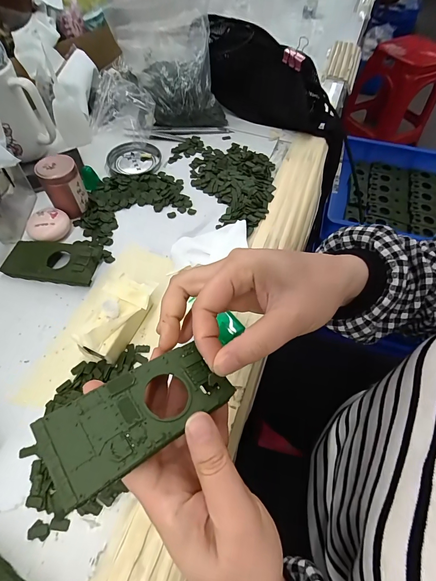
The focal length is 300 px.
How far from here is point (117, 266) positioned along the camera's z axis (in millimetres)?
359

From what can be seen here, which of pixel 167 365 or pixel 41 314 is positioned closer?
pixel 167 365

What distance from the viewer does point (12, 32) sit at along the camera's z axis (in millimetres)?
475

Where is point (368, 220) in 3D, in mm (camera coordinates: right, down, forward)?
(382, -178, 773)

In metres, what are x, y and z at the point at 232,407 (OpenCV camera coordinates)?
(0.013, 0.107, 0.276)

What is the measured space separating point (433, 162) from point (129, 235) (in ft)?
2.961

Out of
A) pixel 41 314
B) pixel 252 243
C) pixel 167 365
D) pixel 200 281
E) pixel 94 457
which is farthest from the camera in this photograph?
pixel 252 243

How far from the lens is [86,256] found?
13.40 inches

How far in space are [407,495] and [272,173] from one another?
1.331 feet

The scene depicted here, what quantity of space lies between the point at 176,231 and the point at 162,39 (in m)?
0.332

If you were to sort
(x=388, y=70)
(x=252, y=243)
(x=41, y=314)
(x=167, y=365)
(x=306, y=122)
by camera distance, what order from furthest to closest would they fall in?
(x=388, y=70), (x=306, y=122), (x=252, y=243), (x=41, y=314), (x=167, y=365)

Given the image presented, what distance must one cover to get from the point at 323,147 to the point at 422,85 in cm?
151.8

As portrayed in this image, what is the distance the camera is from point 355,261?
22.9cm

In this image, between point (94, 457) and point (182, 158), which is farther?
point (182, 158)

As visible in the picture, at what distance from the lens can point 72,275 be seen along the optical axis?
0.329 meters

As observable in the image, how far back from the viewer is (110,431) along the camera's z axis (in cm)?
15.8

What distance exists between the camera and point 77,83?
0.492 m

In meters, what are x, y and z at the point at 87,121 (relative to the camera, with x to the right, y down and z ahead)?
(-0.206, -0.267, 0.479)

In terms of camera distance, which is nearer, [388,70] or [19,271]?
[19,271]

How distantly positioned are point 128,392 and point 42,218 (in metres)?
0.289

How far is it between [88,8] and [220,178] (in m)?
0.436

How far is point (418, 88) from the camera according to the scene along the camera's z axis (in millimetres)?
1513

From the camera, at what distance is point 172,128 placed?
0.502m
